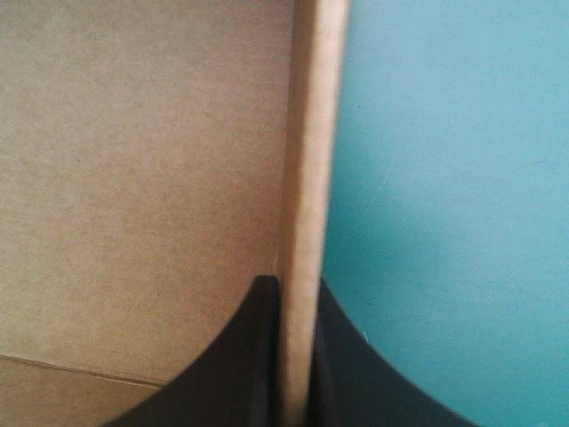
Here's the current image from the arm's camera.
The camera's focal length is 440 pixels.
depth to the tray floor located at (142,177) = 16.2 centimetres
range to the spot at pixel (91,320) = 17.3 centimetres
est. distance the tray floor located at (142,177) to the spot at pixel (475,92) = 12.4 centimetres
Euclidean distance the spot at pixel (542,334) to the spot at pixel (91,320) = 17.3 centimetres
